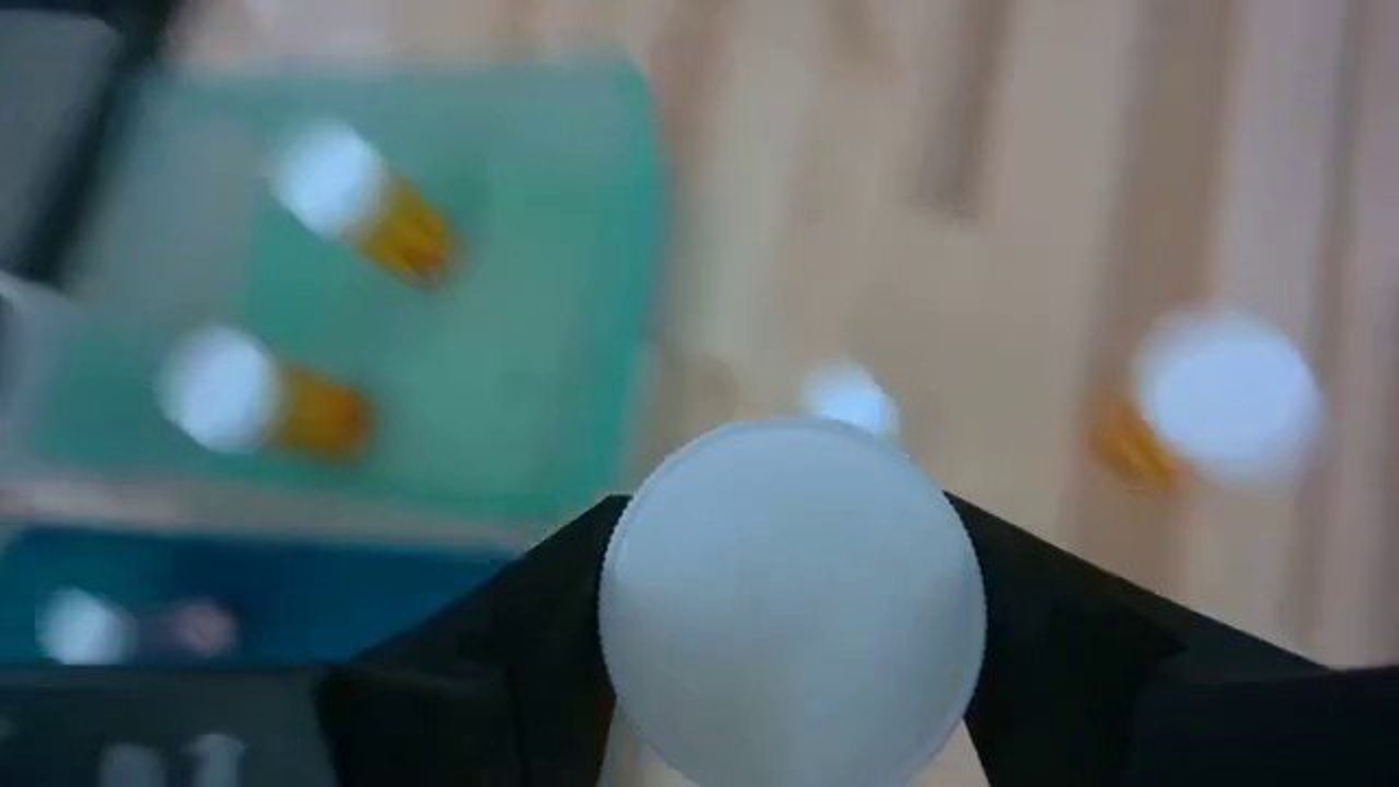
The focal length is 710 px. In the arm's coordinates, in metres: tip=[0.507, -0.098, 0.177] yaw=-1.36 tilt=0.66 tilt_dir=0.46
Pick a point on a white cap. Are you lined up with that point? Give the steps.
White cap: at (792, 602)
Spot straight below the gripper: (771, 524)
Offset right in the picture ≈ 0.006 m
Offset up in the picture ≈ -0.011 m
Picture right, in the arm's axes = (cos(yaw), sin(yaw)) = (cos(-1.36), sin(-1.36)) = (0.209, -0.978)
Picture up, in the arm's axes = (-sin(yaw), cos(yaw)) = (0.978, 0.209)
Move = offset right * picture right + offset up * picture up = 0.006 * (0.209, -0.978) + (-0.011) * (0.978, 0.209) = (-0.010, -0.008) m
Goal = tip + move = (0.507, -0.098) + (-0.010, -0.008) = (0.497, -0.106) m
Length of the move = sqrt((-0.010)^2 + (-0.008)^2) = 0.013 m
Lined up (within 0.02 m)? 0.013 < 0.02, so yes
